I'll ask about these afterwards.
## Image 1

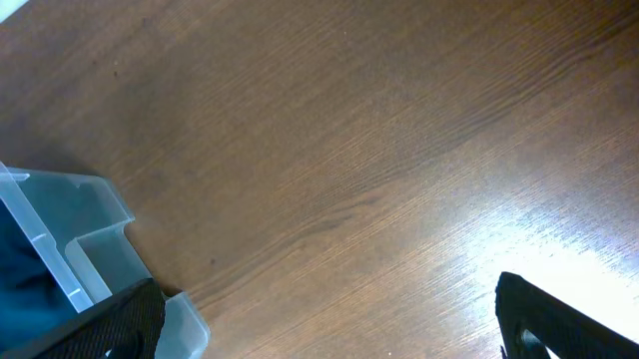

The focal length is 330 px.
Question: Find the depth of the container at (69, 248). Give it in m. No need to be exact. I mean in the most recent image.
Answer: about 0.27 metres

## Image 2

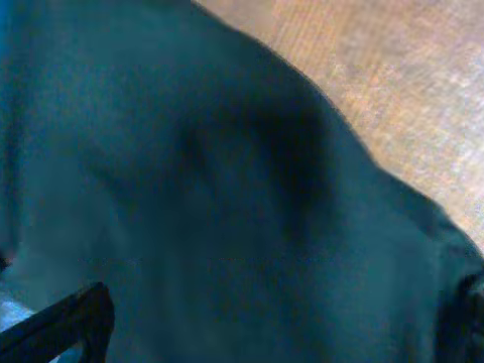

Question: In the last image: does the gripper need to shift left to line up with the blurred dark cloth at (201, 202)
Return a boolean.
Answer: true

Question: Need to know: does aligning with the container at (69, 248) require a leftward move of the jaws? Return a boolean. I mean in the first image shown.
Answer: true

